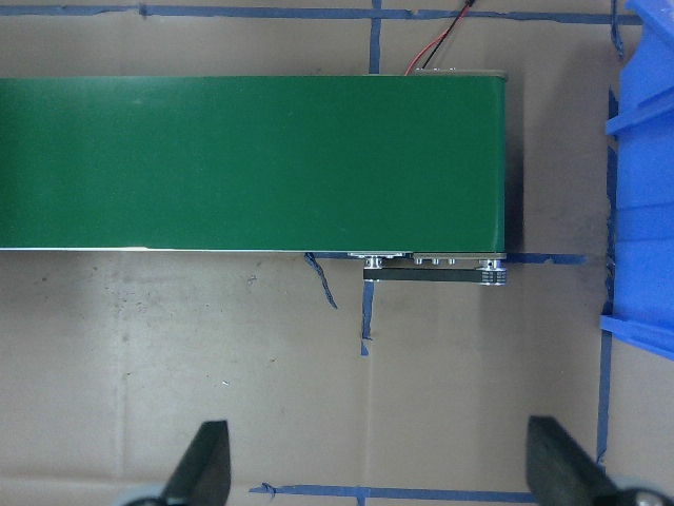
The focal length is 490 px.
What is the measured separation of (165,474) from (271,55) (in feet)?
1.436

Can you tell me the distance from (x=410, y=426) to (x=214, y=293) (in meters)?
0.239

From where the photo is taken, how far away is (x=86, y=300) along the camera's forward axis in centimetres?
49.6

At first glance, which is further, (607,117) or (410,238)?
(607,117)

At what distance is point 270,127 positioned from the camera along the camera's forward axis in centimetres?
41.6

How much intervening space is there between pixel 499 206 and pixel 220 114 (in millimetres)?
249

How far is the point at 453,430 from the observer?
1.621 ft

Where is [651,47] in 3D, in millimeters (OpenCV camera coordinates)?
(269, -178, 417)

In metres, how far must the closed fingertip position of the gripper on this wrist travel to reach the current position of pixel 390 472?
0.377

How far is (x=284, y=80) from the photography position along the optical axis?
1.356 ft

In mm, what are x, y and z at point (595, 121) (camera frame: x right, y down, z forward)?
(253, -131, 480)

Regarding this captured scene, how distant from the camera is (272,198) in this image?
1.368 ft

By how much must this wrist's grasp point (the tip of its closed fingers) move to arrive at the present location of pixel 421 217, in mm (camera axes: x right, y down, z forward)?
(58, -89, 253)

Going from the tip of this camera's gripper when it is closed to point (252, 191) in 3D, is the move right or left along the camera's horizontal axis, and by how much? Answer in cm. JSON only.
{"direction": "left", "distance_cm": 8.6}

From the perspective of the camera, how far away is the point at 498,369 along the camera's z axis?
49.1cm

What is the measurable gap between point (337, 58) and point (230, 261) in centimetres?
22.9

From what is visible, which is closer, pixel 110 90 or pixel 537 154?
pixel 110 90

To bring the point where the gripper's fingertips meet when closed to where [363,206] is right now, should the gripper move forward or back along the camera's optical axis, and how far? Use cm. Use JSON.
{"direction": "forward", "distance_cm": 25.4}

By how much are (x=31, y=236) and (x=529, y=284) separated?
46.3 cm

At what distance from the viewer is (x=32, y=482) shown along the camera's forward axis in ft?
1.646

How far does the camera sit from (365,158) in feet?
1.359

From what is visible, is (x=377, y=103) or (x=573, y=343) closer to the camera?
(x=377, y=103)

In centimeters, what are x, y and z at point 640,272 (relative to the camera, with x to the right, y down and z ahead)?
(26.8, 1.6, 43.2)

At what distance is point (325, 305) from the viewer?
0.492 metres

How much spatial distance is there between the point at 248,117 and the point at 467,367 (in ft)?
1.043
